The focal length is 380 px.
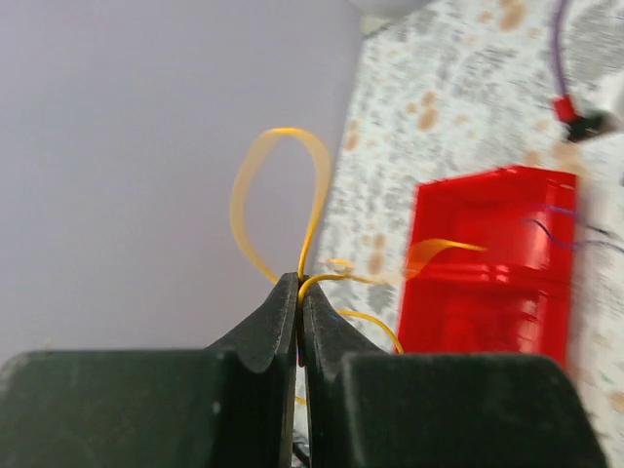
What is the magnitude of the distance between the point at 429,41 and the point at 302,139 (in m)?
0.298

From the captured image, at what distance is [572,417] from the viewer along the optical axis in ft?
0.101

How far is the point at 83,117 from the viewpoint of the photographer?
1.896 ft

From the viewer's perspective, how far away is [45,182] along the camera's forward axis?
21.82 inches

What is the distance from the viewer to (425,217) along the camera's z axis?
52.2 centimetres

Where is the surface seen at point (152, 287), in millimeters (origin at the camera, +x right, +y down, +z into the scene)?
(-256, 84, 643)

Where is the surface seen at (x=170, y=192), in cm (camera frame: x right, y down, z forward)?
(-23.0, -7.7, 65.4)

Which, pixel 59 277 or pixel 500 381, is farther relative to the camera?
pixel 59 277

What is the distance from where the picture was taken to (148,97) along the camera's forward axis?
62.9cm

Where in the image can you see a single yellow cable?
(283, 132)

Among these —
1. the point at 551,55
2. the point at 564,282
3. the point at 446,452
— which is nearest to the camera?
the point at 446,452

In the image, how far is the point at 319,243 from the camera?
83.1 cm

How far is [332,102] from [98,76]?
46.1 centimetres

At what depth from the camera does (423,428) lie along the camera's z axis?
0.030 metres

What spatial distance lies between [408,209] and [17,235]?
593 millimetres

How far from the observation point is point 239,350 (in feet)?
0.249

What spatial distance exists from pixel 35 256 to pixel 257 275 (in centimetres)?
36.5

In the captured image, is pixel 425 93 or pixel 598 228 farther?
pixel 425 93
